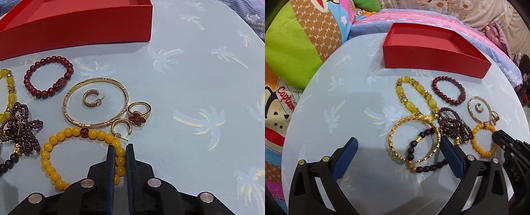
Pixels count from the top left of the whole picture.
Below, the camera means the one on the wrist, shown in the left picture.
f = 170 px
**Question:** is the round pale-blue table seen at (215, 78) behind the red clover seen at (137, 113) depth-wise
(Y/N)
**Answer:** Y.

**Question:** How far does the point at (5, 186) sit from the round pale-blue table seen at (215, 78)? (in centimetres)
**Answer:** 23.8 cm

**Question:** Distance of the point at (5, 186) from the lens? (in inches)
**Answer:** It's about 4.2 in away.

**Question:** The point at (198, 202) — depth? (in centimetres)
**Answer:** The depth is 6.3 cm.

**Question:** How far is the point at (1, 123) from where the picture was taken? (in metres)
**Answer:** Looks like 0.138 m.

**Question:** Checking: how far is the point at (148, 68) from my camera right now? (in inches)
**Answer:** The depth is 7.1 in.

